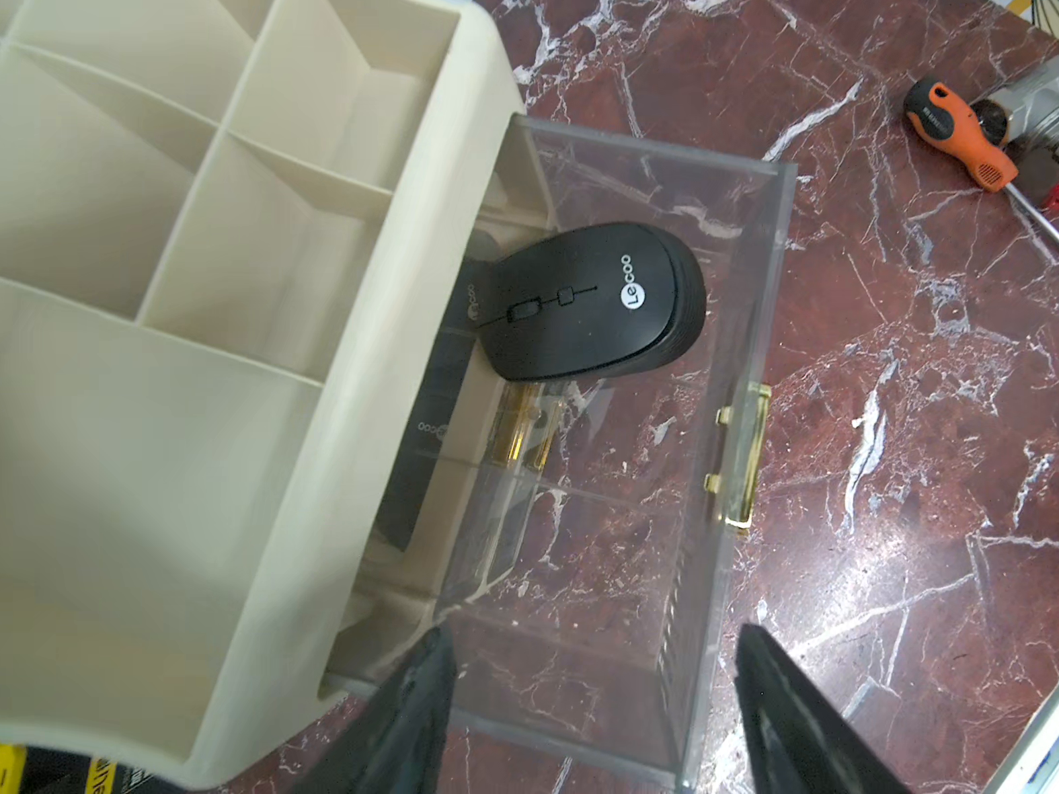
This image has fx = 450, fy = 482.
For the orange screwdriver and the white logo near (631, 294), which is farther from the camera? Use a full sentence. Between the orange screwdriver and the white logo near (631, 294), the more distant from the lens is the orange screwdriver.
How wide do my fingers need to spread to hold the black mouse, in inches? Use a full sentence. The estimated width of the black mouse is 2.2 inches.
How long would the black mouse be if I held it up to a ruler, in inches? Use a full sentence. The maximum extent of the black mouse is roughly 3.8 inches.
